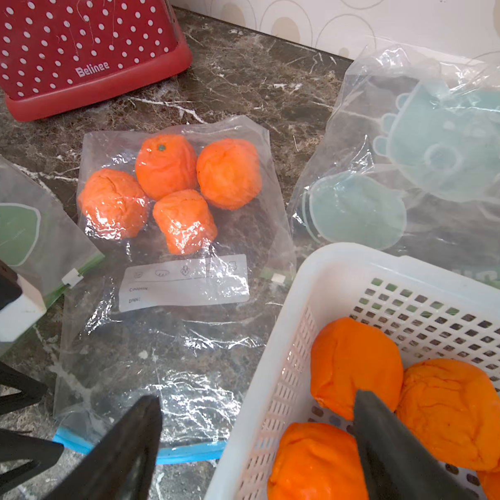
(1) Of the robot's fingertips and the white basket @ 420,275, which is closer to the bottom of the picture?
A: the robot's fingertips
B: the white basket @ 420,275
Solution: A: the robot's fingertips
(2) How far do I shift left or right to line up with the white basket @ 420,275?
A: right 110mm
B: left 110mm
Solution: A: right 110mm
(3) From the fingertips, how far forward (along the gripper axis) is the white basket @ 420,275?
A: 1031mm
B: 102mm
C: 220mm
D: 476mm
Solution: B: 102mm
